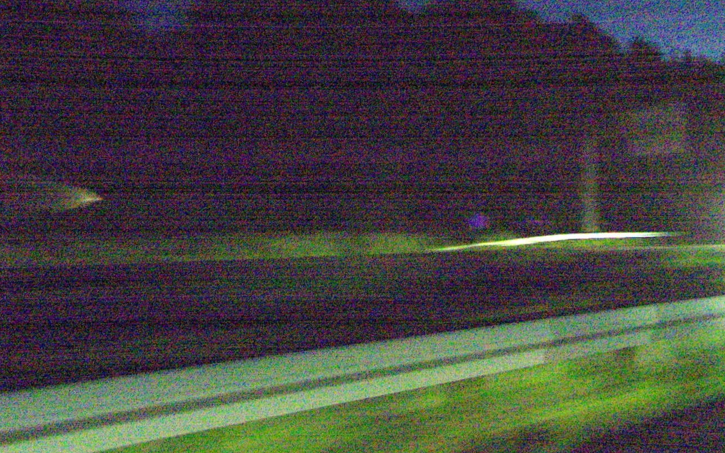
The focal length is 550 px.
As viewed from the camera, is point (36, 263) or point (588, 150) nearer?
point (36, 263)

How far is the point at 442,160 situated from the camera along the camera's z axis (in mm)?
35147

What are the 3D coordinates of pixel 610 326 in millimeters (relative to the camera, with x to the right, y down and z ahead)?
(1902, 739, 4430)

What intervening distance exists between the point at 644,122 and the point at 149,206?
32.0 metres

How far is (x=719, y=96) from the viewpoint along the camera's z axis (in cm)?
5976

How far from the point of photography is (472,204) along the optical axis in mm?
36565

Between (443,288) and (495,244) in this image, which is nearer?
(443,288)

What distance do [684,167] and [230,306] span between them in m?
55.4

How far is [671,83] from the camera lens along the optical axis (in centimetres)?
5029

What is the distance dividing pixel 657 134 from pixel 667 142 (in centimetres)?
81

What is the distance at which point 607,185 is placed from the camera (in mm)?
45422

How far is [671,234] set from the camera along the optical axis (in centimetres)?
4347

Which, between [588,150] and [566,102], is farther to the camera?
[566,102]

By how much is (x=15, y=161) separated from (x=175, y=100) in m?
7.24

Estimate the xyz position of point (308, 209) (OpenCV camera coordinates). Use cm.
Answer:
(-305, -94, 3038)

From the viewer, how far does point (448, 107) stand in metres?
35.1

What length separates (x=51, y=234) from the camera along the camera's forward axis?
21580mm

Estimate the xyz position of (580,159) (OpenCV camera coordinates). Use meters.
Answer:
(16.90, -5.07, 44.12)

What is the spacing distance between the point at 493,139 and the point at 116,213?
2369 centimetres

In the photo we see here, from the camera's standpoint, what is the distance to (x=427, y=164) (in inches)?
1414

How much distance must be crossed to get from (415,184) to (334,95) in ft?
26.9

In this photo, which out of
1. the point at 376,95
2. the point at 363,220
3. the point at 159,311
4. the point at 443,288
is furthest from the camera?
the point at 376,95

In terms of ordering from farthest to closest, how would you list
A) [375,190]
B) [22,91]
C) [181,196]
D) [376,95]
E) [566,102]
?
[566,102], [376,95], [375,190], [181,196], [22,91]
